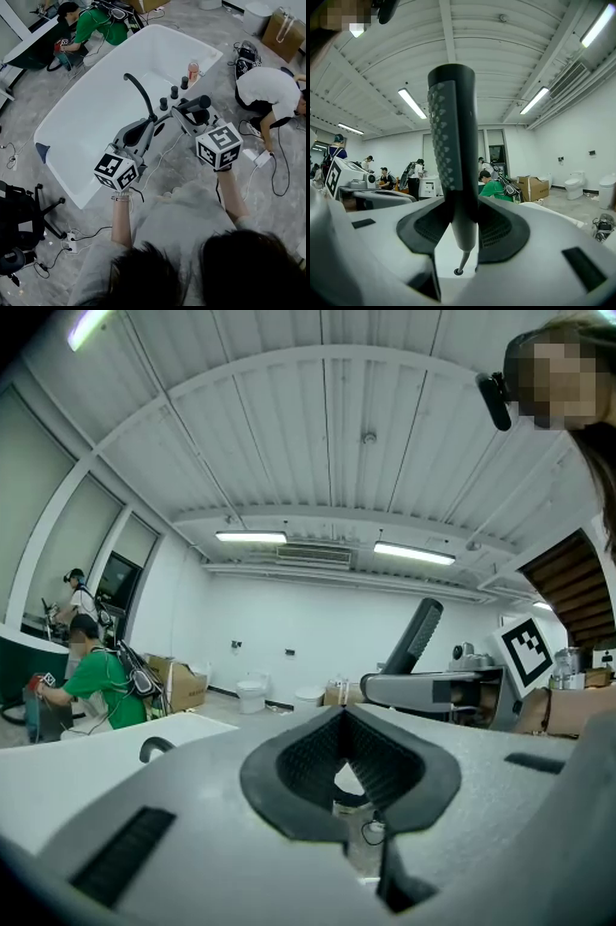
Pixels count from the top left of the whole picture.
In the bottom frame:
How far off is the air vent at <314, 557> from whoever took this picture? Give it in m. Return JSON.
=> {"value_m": 3.116}
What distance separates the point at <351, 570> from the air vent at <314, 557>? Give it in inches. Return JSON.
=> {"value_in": 42.3}
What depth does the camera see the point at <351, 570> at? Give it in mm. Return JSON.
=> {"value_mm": 3788}
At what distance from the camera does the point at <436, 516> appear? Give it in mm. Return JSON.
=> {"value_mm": 1833}
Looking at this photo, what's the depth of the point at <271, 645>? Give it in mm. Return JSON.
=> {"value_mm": 3641}
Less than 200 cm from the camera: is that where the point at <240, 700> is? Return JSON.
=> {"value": false}
